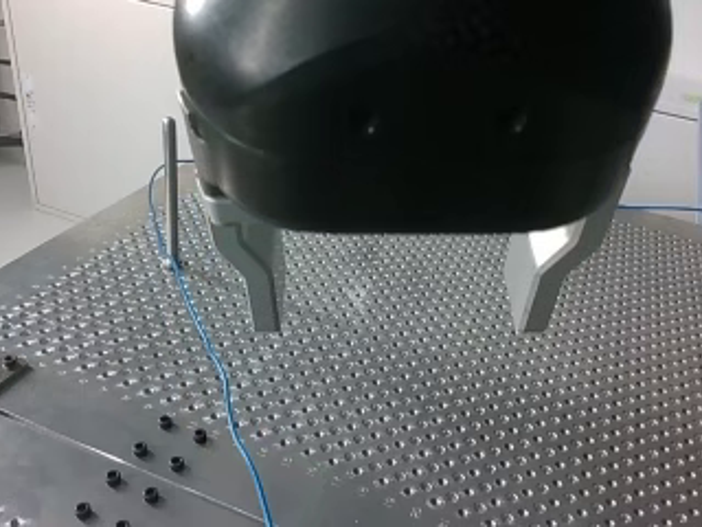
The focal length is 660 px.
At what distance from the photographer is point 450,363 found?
2.005ft

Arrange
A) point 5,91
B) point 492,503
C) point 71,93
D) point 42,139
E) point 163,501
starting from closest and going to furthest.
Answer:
point 163,501 < point 492,503 < point 71,93 < point 42,139 < point 5,91

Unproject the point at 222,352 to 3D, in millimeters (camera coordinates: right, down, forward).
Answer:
(-113, 78, 583)

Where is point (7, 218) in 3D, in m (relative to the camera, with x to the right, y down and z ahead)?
(-1.036, -0.135, 2.024)

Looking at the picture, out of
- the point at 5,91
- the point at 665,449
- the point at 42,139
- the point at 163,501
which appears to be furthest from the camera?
the point at 5,91

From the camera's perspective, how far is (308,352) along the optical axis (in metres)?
0.598

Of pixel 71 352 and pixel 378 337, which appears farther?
pixel 378 337

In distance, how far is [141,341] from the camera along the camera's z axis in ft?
1.911

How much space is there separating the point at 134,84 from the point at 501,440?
151.5cm

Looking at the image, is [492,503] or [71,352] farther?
[71,352]

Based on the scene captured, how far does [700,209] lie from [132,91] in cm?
137.5

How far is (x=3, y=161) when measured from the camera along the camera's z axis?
2316mm

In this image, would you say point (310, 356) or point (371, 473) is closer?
point (371, 473)

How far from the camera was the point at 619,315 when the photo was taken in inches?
28.25

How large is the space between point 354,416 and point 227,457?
0.356 feet

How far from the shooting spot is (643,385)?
0.619 m

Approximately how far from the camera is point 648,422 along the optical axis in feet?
1.886

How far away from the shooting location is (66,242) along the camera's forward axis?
0.702 metres

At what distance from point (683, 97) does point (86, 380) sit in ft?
4.250

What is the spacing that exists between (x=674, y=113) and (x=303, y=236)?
0.909 meters

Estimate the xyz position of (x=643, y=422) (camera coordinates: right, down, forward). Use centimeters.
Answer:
(25.3, 13.8, 57.4)

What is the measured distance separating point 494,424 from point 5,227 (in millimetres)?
1843

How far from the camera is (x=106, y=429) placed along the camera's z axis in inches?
19.33
